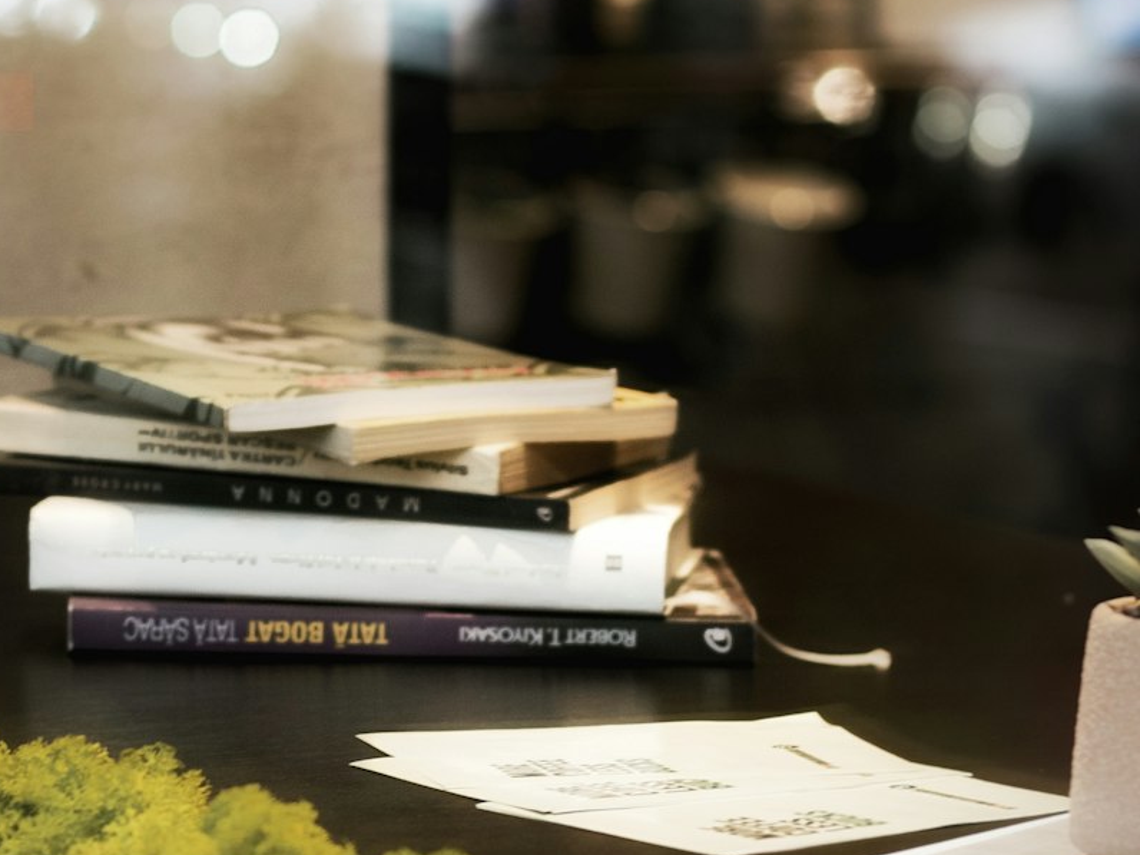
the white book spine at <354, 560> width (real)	0.9 in.
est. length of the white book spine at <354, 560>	8.0 in.
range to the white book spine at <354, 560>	43.9 in.
